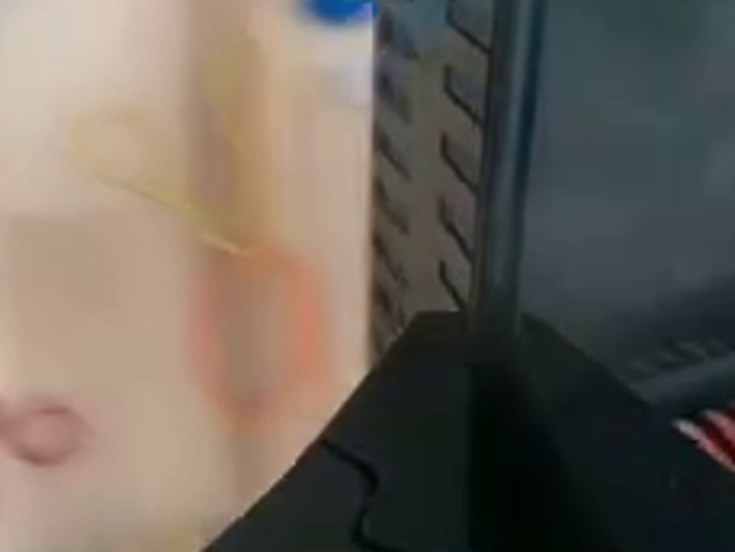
<question>How much distance separates the camera from the spot at pixel (x=653, y=226)?</question>
<answer>Approx. 172 millimeters.</answer>
<question>How much distance separates the camera from the spot at pixel (x=495, y=399)?</question>
<answer>Approx. 92 millimeters.</answer>
<question>Of the spot at pixel (x=219, y=386) and the spot at pixel (x=399, y=40), which sits deeper in the scene?</question>
<answer>The spot at pixel (x=219, y=386).</answer>
